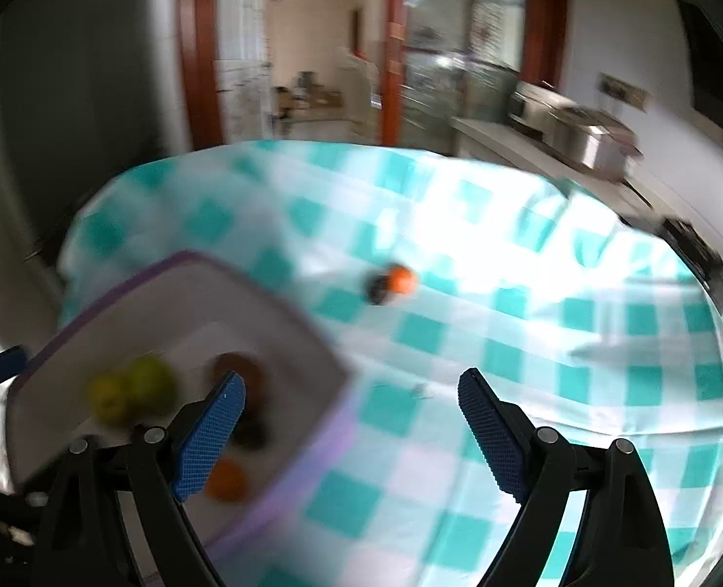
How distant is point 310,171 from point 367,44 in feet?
15.707

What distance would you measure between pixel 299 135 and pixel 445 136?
2.856m

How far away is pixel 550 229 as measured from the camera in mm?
354

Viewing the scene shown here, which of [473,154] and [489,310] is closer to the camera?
[489,310]

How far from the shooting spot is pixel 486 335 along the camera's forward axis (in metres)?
0.369

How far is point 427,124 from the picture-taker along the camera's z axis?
1255 millimetres

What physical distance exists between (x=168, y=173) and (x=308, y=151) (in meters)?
0.210

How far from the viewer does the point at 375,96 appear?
172.7cm

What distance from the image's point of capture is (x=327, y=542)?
0.192 m

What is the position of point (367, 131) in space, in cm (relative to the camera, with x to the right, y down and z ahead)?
(5.0, -122.6, 203.7)

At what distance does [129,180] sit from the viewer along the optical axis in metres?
0.249

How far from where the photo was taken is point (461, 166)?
36.9 cm

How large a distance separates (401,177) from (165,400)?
40.2cm

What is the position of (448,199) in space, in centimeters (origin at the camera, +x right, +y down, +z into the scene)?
(12.1, -13.1, 39.1)

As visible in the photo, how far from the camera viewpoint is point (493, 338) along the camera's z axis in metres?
0.365

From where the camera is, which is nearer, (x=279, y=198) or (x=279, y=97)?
(x=279, y=198)

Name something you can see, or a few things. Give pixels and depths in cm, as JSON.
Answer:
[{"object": "checked tablecloth", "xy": [448, 410], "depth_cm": 29.4}, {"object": "dark round fruit", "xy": [378, 288], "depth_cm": 39.3}]

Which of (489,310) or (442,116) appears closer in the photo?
(489,310)
